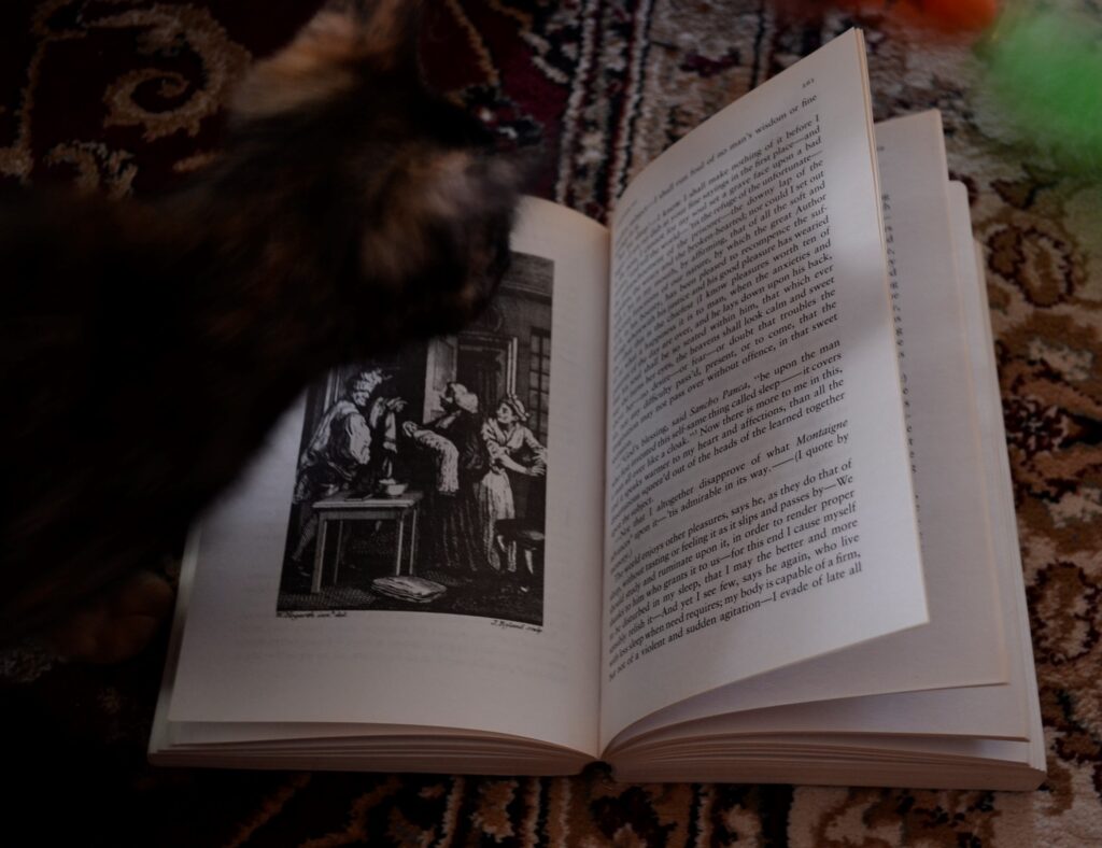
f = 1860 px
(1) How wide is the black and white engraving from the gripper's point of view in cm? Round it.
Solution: 8 centimetres
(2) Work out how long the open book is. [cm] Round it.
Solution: Estimated 26 centimetres.
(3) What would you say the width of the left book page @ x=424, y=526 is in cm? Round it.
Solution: Around 11 centimetres across.
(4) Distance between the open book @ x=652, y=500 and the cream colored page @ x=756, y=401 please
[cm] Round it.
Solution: Approximately 4 centimetres.
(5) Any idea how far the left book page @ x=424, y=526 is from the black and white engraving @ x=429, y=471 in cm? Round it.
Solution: My estimate is 2 centimetres.
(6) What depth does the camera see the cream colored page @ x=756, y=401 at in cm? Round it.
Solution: Close to 52 centimetres.
